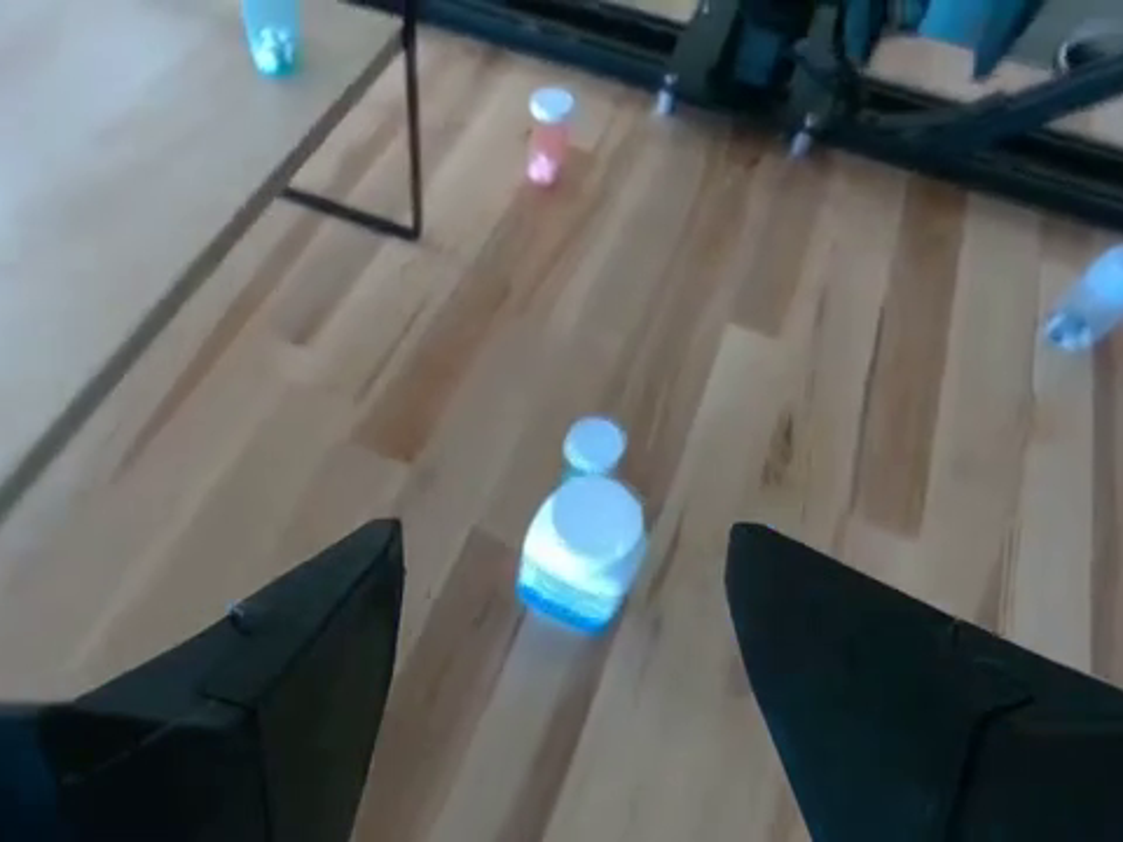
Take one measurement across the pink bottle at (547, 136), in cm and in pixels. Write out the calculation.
Physical size ≈ 6.4 cm
Endpoints: (541, 183), (554, 88)
Size in the image = √((554 - 541)² + (183 - 88)²) = 96 px
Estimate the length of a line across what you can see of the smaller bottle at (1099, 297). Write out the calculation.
Physical size ≈ 3.5 cm
Endpoints: (1081, 278), (1122, 320)
Size in the image = √((1122 - 1081)² + (320 - 278)²) = 59 px
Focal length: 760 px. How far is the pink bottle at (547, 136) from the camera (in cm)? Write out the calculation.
Distance from the camera = focal length · physical size / size in the image = 760 · 6.4 / 96 = 50.7 cm
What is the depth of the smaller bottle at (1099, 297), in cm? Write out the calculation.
Distance from the camera = focal length · physical size / size in the image = 760 · 3.5 / 59 = 45.1 cm
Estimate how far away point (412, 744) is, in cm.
33.8
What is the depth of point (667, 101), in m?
0.575
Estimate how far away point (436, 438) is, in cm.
42.1
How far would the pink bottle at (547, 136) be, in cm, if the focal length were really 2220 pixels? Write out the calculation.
Distance from the camera = focal length · physical size / size in the image = 2220 · 6.4 / 96 = 148.0 cm
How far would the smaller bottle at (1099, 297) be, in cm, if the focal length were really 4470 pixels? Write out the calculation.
Distance from the camera = focal length · physical size / size in the image = 4470 · 3.5 / 59 = 265.2 cm
